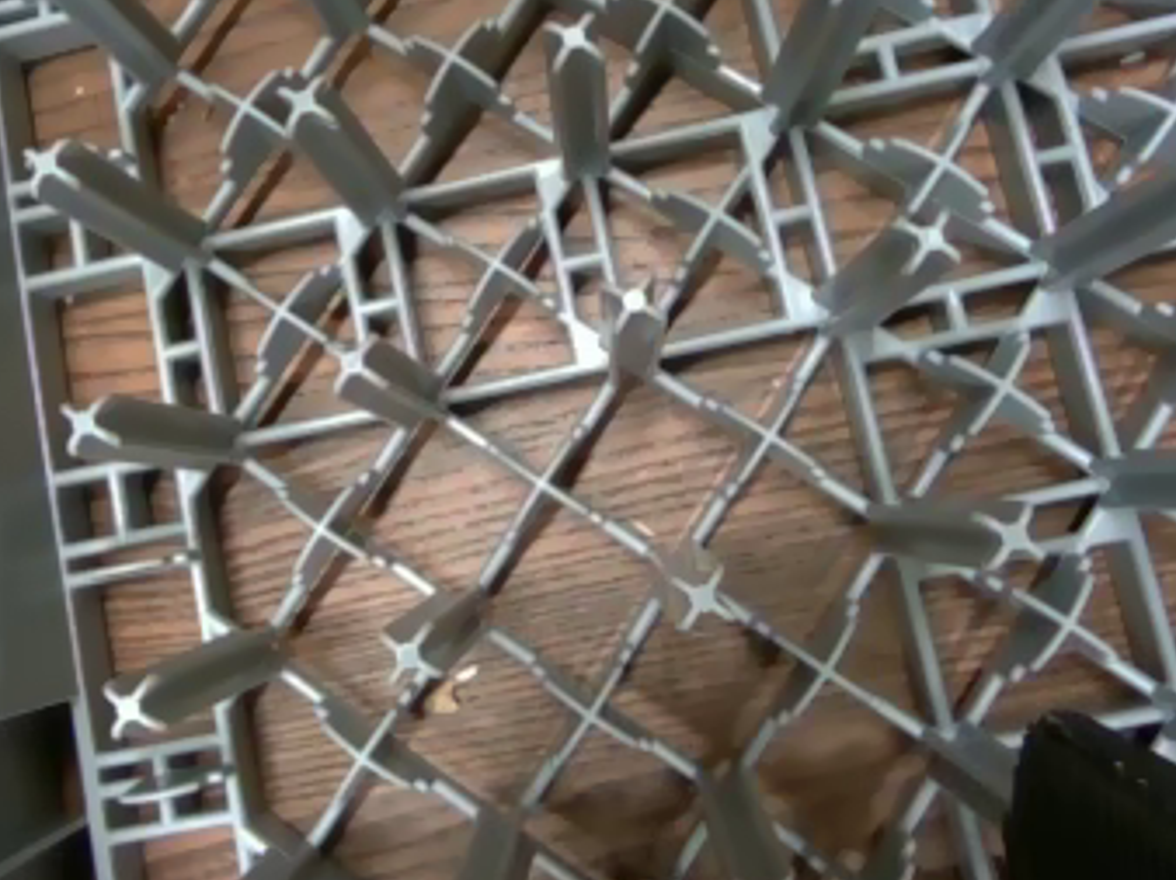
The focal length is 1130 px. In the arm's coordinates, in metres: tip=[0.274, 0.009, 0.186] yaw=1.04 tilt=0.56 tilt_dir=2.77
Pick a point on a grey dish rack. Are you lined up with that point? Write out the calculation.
Grey dish rack: pixel (516, 259)
Going straight down, the gripper lands at: (547, 586)
Offset right in the image ≈ -0.007 m
Offset up in the image ≈ 0.083 m
Image right, in the arm's axes = (cos(yaw), sin(yaw)) = (cos(1.04), sin(1.04)) = (0.506, 0.862)
Image up, in the arm's axes = (-sin(yaw), cos(yaw)) = (-0.862, 0.506)
Move = offset right * image right + offset up * image up = -0.007 * (0.506, 0.862) + 0.083 * (-0.862, 0.506) = (-0.075, 0.036) m
New position = tip + move = (0.274, 0.009) + (-0.075, 0.036) = (0.199, 0.045) m
Length of the move = sqrt((-0.075)^2 + 0.036^2) = 0.083 m
Lined up (within 0.02 m)? 0.083 >= 0.02, so no
